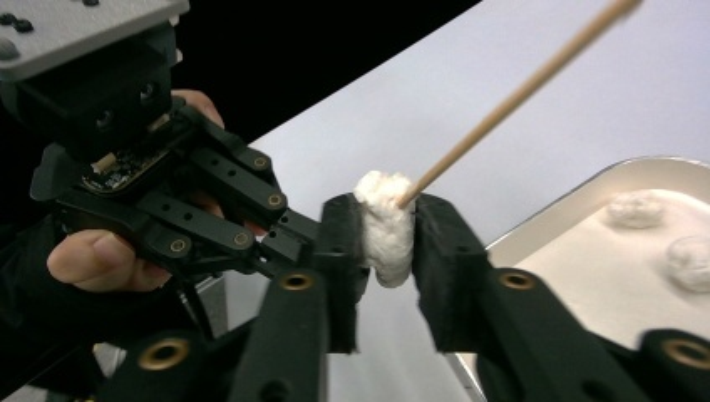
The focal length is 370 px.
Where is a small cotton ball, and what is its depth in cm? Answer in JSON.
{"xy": [635, 208], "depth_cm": 17.3}
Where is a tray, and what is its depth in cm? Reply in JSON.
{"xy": [600, 260], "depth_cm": 17.8}
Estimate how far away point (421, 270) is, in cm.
8.8
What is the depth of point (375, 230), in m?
0.090
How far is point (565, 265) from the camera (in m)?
0.184
